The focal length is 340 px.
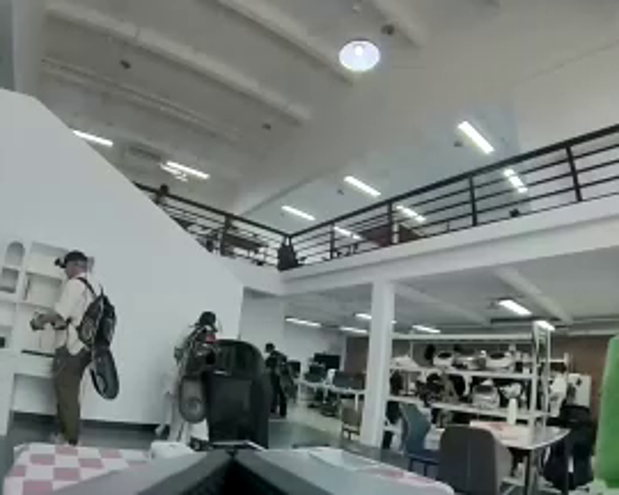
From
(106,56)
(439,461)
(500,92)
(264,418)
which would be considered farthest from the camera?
(106,56)

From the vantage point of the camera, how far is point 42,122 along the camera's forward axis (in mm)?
3176

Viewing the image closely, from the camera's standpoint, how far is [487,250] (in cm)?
403.5

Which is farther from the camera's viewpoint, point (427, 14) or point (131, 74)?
point (131, 74)

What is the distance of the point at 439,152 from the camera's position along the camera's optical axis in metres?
7.261

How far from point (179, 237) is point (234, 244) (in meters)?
2.514

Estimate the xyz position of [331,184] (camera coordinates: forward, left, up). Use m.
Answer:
(8.745, -0.558, 1.574)

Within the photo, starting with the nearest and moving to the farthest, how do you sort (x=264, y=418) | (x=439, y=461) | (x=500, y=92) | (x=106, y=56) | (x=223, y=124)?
1. (x=264, y=418)
2. (x=439, y=461)
3. (x=500, y=92)
4. (x=106, y=56)
5. (x=223, y=124)

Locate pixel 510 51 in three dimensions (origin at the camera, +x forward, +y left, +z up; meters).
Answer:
(4.744, -3.071, 2.928)

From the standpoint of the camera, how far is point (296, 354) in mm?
8412

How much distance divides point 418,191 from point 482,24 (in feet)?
9.596

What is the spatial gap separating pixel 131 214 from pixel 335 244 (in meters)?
4.295

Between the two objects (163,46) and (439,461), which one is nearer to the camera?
(439,461)

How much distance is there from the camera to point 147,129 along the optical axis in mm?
7472

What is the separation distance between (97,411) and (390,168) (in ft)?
24.109

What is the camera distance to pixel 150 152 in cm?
806.0

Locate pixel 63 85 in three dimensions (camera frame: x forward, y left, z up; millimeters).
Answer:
(5883, 4997, 3629)

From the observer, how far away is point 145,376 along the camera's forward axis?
344.9 centimetres

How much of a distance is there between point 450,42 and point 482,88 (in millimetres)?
978

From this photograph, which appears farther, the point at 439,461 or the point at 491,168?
the point at 491,168

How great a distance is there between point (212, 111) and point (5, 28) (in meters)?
4.323

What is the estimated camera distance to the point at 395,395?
16.419 ft

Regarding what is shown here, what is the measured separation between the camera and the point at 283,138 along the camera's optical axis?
8.100 metres
